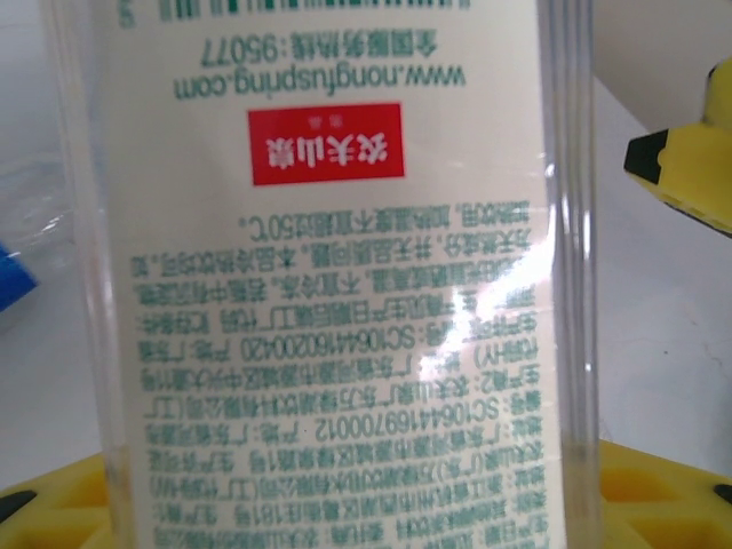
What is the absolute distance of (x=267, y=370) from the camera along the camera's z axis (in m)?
0.054

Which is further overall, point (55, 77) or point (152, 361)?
point (55, 77)

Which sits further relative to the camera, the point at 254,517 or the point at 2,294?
the point at 2,294

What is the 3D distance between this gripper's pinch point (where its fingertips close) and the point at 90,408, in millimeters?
228

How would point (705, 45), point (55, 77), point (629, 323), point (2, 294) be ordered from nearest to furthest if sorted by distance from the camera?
point (2, 294) → point (55, 77) → point (629, 323) → point (705, 45)

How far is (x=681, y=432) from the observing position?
0.371 meters

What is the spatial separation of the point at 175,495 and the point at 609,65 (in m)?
0.690

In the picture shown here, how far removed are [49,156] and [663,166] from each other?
366 millimetres

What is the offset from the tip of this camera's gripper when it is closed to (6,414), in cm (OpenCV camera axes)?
(-19.6, 4.1, 14.7)

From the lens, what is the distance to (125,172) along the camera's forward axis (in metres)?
0.053

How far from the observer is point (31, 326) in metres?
0.260

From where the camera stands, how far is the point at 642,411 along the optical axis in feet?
1.209

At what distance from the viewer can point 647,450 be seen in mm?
355

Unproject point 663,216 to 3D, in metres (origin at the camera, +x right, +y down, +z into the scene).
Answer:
(0.323, -0.062, 0.485)

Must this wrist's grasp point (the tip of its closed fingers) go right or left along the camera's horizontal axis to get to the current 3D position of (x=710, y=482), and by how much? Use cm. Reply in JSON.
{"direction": "right", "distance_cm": 4.7}

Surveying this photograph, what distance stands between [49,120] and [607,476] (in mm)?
387

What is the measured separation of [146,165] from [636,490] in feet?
0.257

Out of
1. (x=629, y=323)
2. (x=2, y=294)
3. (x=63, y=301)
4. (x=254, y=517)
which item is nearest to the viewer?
(x=254, y=517)

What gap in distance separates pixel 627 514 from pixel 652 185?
7.10 inches

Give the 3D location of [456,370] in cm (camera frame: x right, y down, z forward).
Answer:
(1.1, 1.2, 5.6)

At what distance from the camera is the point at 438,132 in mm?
55

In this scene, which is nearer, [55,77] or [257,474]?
[257,474]

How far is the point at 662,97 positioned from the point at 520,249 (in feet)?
2.111

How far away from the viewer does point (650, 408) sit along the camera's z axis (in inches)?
14.63

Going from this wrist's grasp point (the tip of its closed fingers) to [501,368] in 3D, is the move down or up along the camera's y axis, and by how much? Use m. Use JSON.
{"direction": "up", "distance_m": 0.023}

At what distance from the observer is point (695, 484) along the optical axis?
6.3 centimetres

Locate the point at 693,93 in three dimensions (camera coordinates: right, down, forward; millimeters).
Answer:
(388, -214, 528)
